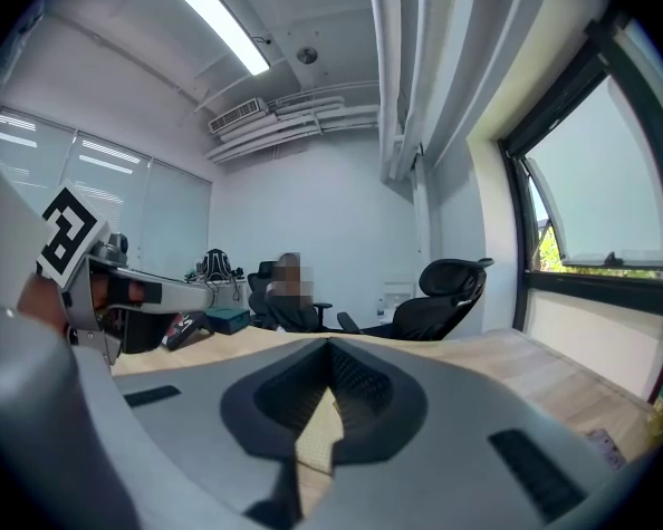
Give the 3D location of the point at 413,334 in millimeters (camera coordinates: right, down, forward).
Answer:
(347, 296, 653)

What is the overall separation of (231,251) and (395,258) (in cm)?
233.6

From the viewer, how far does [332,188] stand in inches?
80.76

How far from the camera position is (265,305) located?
1071 millimetres

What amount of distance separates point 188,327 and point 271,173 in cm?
246.6

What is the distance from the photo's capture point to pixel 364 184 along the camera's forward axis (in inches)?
77.04

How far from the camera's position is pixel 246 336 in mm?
585

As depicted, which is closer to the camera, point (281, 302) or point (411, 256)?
point (281, 302)

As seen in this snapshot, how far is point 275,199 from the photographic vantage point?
2.23 meters

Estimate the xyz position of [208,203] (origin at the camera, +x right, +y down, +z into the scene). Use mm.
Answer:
(-2061, -1007, 2319)

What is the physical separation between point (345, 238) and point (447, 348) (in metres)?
1.67

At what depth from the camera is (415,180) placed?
1.45 m

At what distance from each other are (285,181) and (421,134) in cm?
184.2

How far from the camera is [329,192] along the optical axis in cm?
205.6

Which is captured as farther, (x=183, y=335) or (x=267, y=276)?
(x=267, y=276)

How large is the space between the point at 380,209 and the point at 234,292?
7.066 feet

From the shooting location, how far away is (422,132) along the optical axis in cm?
96.1

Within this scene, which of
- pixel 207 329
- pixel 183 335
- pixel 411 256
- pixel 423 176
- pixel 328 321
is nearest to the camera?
pixel 183 335

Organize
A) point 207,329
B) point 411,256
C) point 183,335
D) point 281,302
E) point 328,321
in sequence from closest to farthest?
point 183,335 → point 207,329 → point 281,302 → point 411,256 → point 328,321

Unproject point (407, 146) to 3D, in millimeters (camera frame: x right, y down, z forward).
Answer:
(656, -994, 1169)

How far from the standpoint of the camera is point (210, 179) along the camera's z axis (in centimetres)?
227.0

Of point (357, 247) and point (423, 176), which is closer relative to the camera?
point (423, 176)

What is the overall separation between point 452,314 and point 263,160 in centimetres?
304.1
